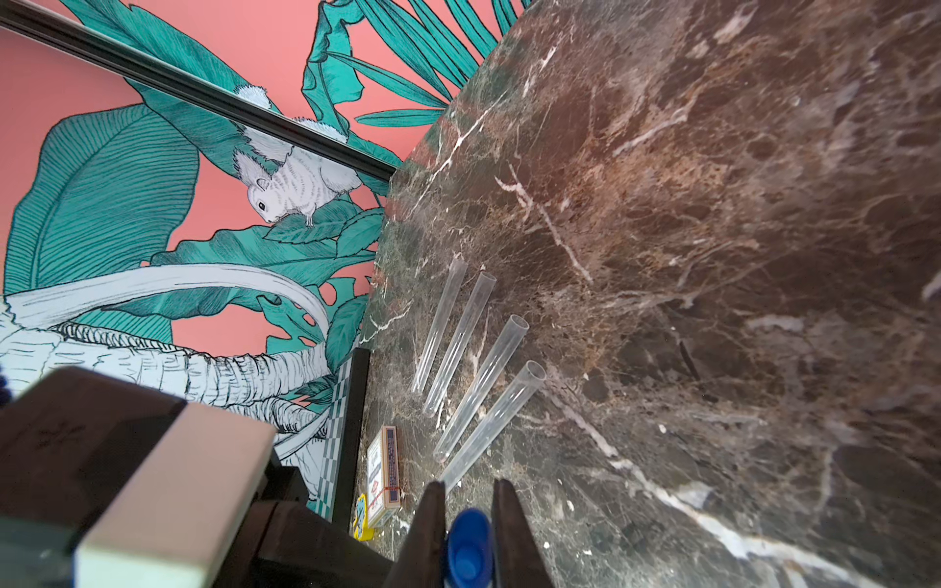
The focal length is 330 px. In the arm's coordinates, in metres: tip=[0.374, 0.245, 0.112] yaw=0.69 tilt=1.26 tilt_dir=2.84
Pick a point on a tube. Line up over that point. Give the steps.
Tube: pixel (514, 329)
Going straight down, the gripper lands at: (666, 489)
Gap right in the image: about -0.076 m
Gap up in the image: about 0.090 m
Image right, in the arm's axes = (cos(yaw), sin(yaw)) = (cos(0.69), sin(0.69)) = (0.771, 0.637)
Image up, in the arm's axes = (-sin(yaw), cos(yaw)) = (-0.637, 0.771)
Move = gap right * image right + gap up * image up = -0.076 * (0.771, 0.637) + 0.090 * (-0.637, 0.771) = (-0.116, 0.021) m
Target = tip + move = (0.374, 0.245) + (-0.116, 0.021) = (0.258, 0.266) m
Length of the move = sqrt((-0.116)^2 + 0.021^2) = 0.118 m
Already lined up (within 0.02 m)? 0.118 >= 0.02, so no
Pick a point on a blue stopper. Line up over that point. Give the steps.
Blue stopper: pixel (472, 533)
Going straight down, the gripper lands at: (666, 489)
Gap right in the image: about 0.017 m (measured parallel to the ground, though from here the point appears left of the landing spot)
Gap up in the image: about -0.008 m
Image right, in the arm's axes = (cos(yaw), sin(yaw)) = (cos(0.69), sin(0.69)) = (0.771, 0.637)
Image up, in the arm's axes = (-sin(yaw), cos(yaw)) = (-0.637, 0.771)
Move = gap right * image right + gap up * image up = 0.017 * (0.771, 0.637) + (-0.008) * (-0.637, 0.771) = (0.018, 0.005) m
Target = tip + move = (0.374, 0.245) + (0.018, 0.005) = (0.392, 0.250) m
Length of the move = sqrt(0.018^2 + 0.005^2) = 0.019 m
Already lined up (within 0.02 m)? 0.019 < 0.02, so yes
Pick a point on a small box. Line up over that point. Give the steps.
Small box: pixel (383, 495)
Going straight down, the gripper lands at: (666, 489)
Gap right in the image: about -0.305 m
Gap up in the image: about -0.013 m
Image right, in the arm's axes = (cos(yaw), sin(yaw)) = (cos(0.69), sin(0.69)) = (0.771, 0.637)
Image up, in the arm's axes = (-sin(yaw), cos(yaw)) = (-0.637, 0.771)
Move = gap right * image right + gap up * image up = -0.305 * (0.771, 0.637) + (-0.013) * (-0.637, 0.771) = (-0.227, -0.204) m
Target = tip + move = (0.374, 0.245) + (-0.227, -0.204) = (0.147, 0.041) m
Length of the move = sqrt((-0.227)^2 + (-0.204)^2) = 0.305 m
Already lined up (within 0.02 m)? 0.305 >= 0.02, so no
